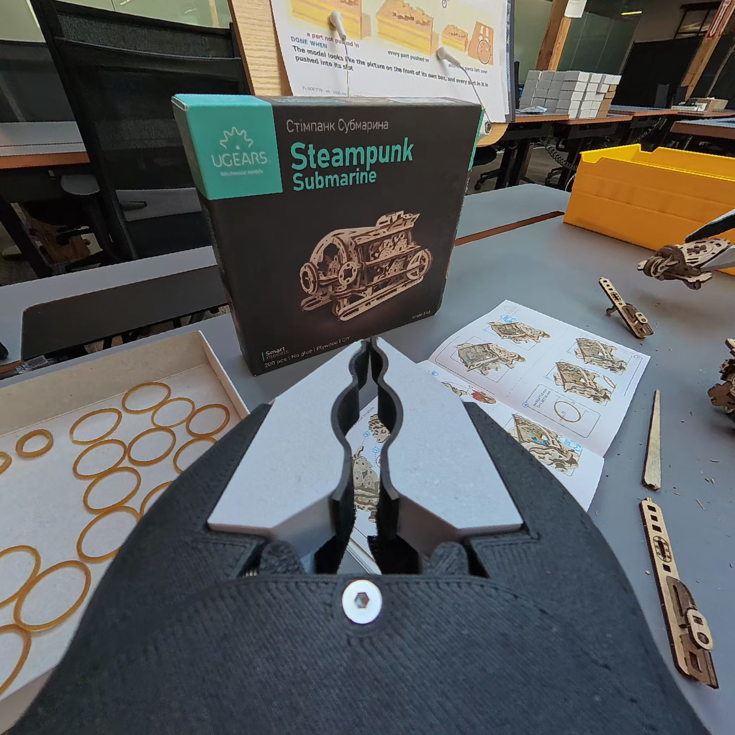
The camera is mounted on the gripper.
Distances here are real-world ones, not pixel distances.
The Euclidean distance from the spot at x=730, y=365 to the spot at x=75, y=586 measures 0.433 m.
The camera is separated from the spot at x=679, y=112 by 3.800 m.
The estimated depth of the spot at x=400, y=134 from the camera is 0.208 m.
Out of the spot at x=730, y=365 and the spot at x=660, y=585, closest to the camera is the spot at x=660, y=585.
